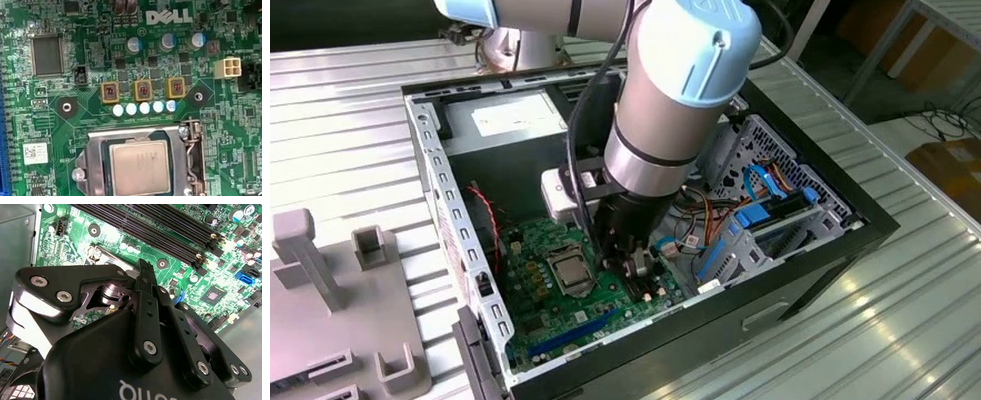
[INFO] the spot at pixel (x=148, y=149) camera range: 0.176 m
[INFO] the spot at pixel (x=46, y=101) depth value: 0.175 m
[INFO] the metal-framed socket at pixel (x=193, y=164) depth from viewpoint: 0.184 m
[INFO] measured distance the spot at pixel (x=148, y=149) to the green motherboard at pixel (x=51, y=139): 0.054 m
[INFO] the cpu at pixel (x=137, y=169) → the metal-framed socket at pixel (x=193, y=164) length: 0.033 m
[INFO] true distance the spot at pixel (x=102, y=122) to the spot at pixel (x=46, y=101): 0.033 m
